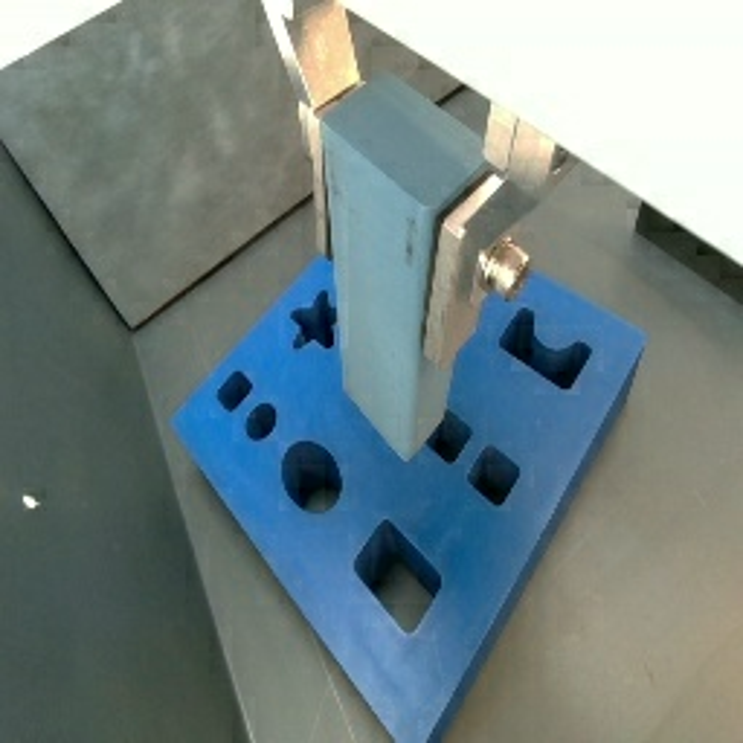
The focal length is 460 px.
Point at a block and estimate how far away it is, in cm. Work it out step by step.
Pixel: (407, 573)
Endpoints: (219, 368), (542, 547)
Size in the image = sqrt((542 - 219)**2 + (547 - 368)**2) = 369 px
Real size ~ 23.4 cm
Depth = focal length * real size / size in the image = 460 * 23.4 / 369 = 29.2 cm
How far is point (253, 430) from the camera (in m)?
0.318
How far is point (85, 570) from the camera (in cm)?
23.9
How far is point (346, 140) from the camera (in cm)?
12.7
